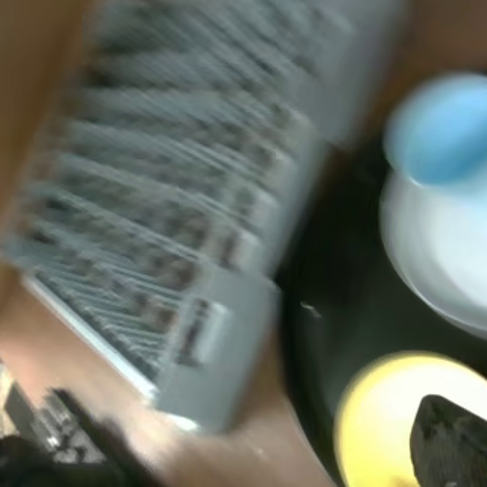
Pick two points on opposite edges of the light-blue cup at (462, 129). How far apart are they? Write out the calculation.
Actual span ~ 8.1 cm
Opposite edges: (462, 75), (462, 199)
Span in pixels = 199 - 75 = 124 px
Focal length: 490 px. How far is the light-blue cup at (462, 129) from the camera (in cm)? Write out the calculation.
Depth = focal length * actual span / span in pixels = 490 * 8.1 / 124 = 32.0 cm
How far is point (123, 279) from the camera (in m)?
0.651
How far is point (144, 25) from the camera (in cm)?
73.9
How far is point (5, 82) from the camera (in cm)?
86.5
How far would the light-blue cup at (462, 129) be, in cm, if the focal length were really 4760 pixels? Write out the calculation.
Depth = focal length * actual span / span in pixels = 4760 * 8.1 / 124 = 310.9 cm
